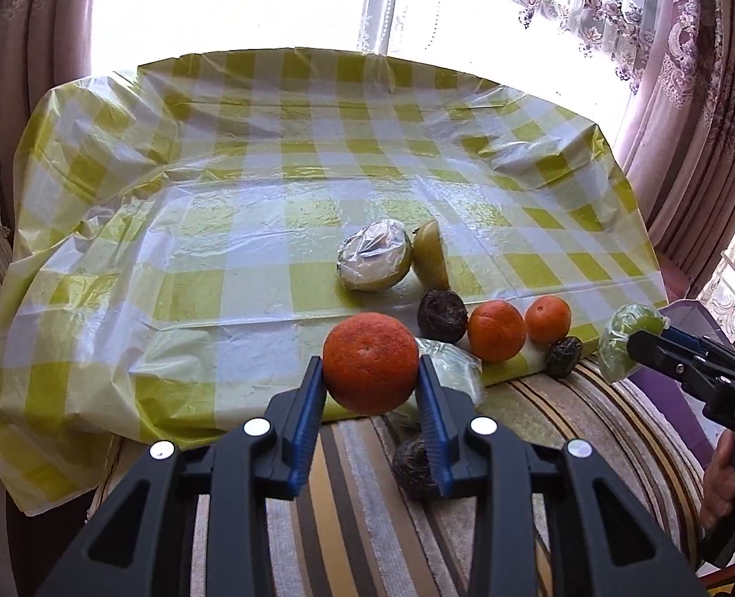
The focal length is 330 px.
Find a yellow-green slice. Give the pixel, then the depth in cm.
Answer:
(430, 256), 23.9 cm

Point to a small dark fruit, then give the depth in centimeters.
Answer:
[564, 357], 22.3 centimeters

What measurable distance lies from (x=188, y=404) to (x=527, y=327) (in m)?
0.258

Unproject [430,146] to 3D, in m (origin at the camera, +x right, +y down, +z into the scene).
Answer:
(0.118, -0.283, 0.550)

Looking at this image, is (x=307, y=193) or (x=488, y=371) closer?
(x=488, y=371)

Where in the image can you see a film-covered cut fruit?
(374,262)

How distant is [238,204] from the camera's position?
33.8cm

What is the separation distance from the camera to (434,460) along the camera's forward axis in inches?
3.03

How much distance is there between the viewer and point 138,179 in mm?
354

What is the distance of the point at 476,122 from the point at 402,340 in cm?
63.5

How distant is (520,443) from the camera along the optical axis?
68 millimetres

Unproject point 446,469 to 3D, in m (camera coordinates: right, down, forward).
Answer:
(0.019, 0.041, 0.068)

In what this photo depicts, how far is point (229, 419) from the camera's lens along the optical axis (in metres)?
0.175

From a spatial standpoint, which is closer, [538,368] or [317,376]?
[317,376]

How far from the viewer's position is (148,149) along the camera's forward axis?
376mm

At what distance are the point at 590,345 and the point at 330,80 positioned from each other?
0.638m

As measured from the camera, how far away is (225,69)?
46.5cm

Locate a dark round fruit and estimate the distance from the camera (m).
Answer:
(413, 467), 0.135 m

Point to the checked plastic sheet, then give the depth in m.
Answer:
(216, 235), 0.294 m

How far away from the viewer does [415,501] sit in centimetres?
13.4

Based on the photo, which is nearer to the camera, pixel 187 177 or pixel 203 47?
pixel 187 177

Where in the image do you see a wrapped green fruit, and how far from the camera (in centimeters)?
(624,327), 15.6 centimeters

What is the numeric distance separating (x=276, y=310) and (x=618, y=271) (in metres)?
0.449
